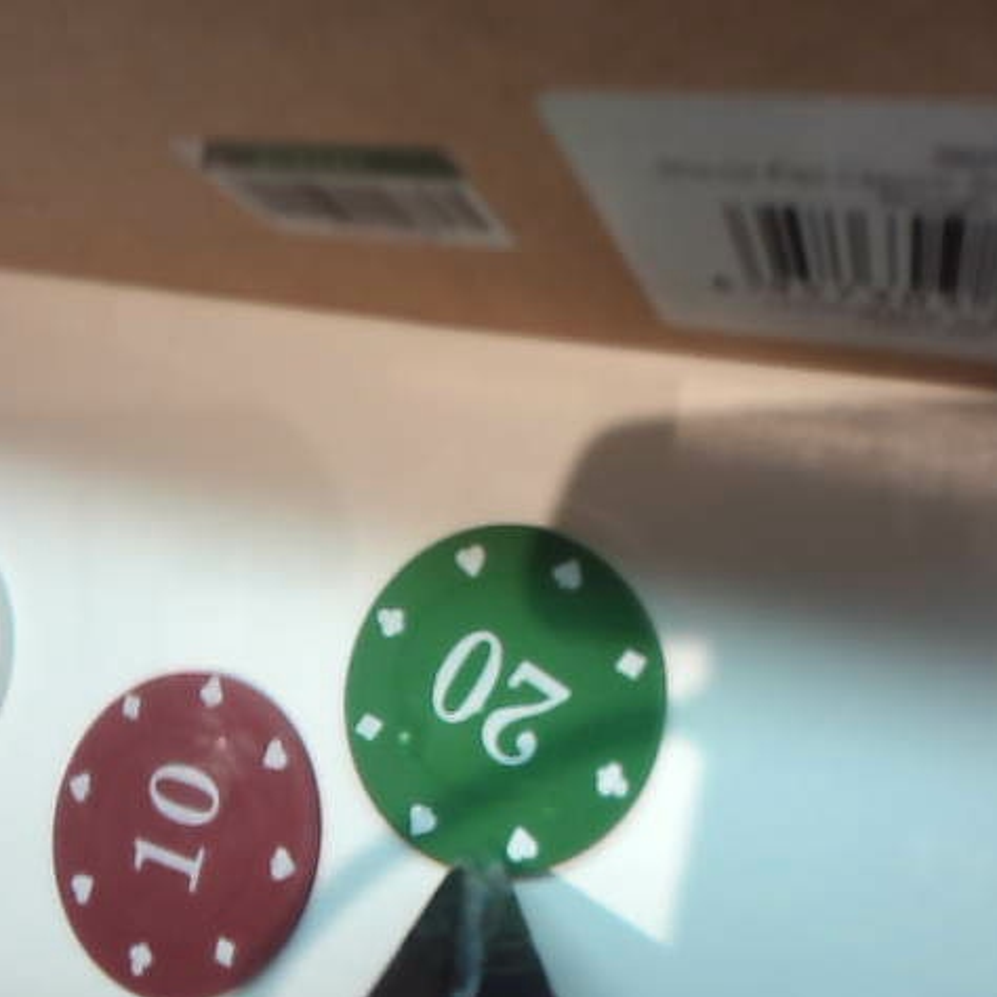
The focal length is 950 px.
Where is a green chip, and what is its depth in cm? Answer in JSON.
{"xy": [505, 693], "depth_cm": 10.9}
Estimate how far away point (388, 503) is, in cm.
11.9
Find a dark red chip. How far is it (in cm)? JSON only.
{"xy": [188, 810], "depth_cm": 11.8}
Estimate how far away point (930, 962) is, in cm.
9.2
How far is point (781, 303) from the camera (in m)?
0.088
